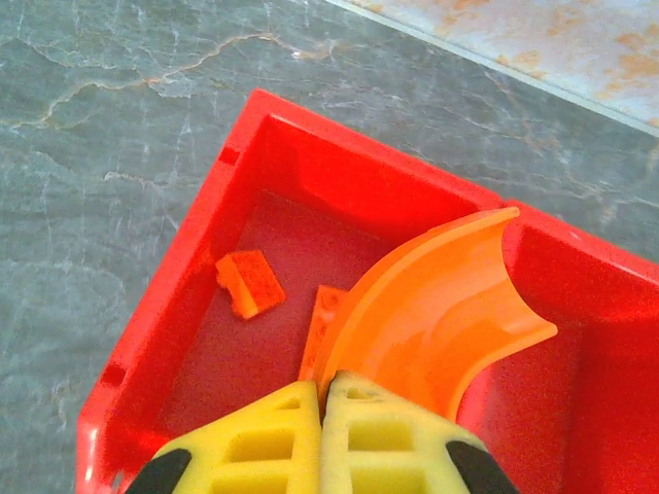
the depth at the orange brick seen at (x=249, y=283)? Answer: The orange brick seen at (x=249, y=283) sits about 7.8 inches away.
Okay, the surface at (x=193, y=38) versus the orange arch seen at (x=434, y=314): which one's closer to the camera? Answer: Looks like the orange arch seen at (x=434, y=314).
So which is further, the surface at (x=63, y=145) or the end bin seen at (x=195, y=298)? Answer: The surface at (x=63, y=145), I'd say.
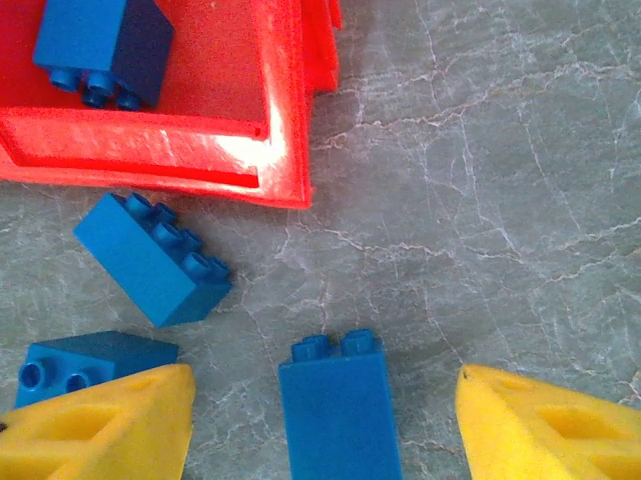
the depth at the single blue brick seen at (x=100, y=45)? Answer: The single blue brick seen at (x=100, y=45) sits about 5.5 inches away.
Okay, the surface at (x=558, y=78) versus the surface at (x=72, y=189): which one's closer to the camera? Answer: Looks like the surface at (x=558, y=78).
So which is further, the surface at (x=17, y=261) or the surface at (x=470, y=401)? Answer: The surface at (x=17, y=261), I'd say.
